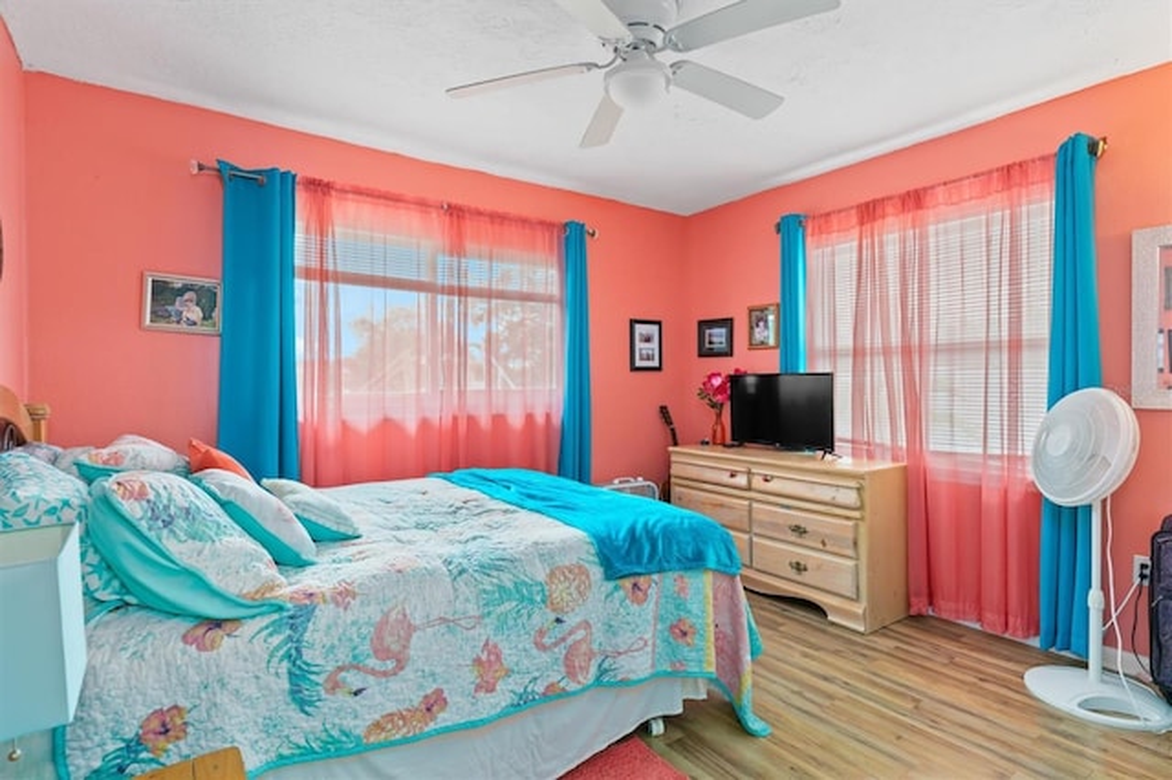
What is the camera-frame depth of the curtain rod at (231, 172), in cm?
294.9
